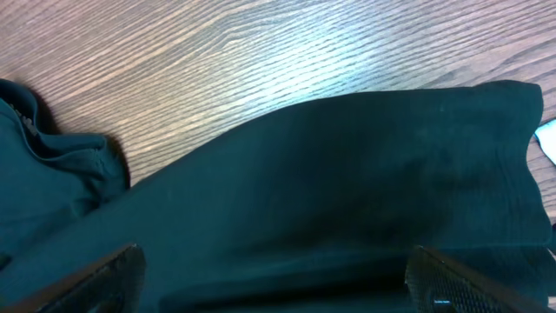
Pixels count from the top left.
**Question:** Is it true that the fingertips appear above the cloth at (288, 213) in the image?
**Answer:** No.

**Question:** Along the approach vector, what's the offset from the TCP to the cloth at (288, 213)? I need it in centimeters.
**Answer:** Something like 11.6 centimeters.

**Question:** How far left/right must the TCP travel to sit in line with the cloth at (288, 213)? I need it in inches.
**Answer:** 0.4 inches to the right or so.

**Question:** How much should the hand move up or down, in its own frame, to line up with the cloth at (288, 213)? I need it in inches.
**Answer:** You'd move 2.6 inches down.

